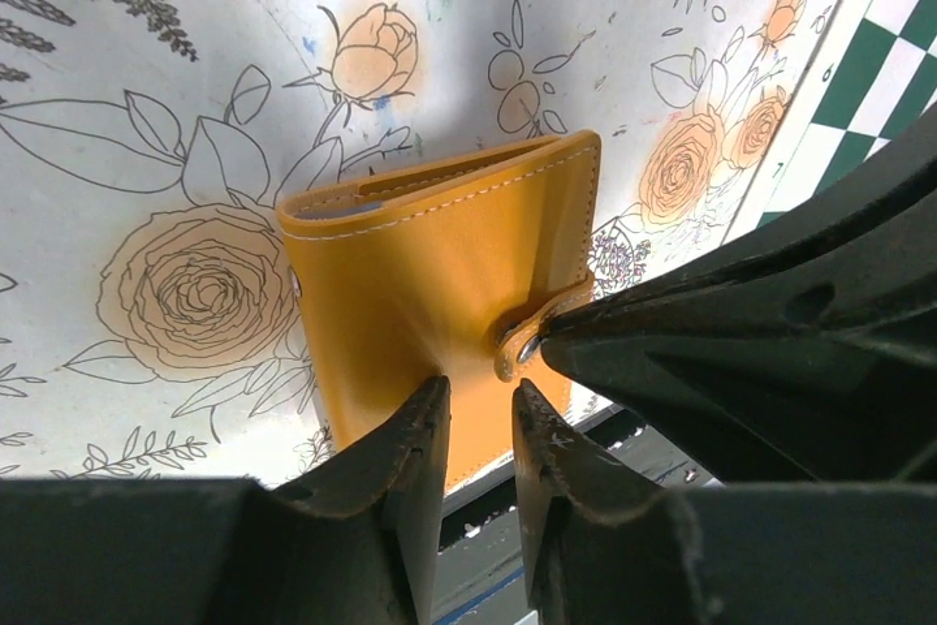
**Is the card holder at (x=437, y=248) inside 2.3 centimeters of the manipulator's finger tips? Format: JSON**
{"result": false}

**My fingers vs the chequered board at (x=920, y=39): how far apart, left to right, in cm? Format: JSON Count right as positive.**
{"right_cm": 18.5}

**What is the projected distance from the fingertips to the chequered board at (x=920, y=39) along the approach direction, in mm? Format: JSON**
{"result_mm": 158}

